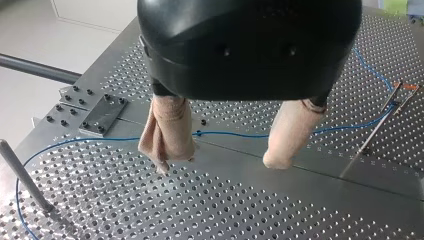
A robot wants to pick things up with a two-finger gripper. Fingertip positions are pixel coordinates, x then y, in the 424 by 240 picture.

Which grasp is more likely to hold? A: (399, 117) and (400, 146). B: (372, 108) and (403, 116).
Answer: B

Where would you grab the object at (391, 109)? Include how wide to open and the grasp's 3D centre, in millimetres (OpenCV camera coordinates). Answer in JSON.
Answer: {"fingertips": [[376, 107], [398, 114]], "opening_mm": 36, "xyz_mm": [298, -32, 528]}

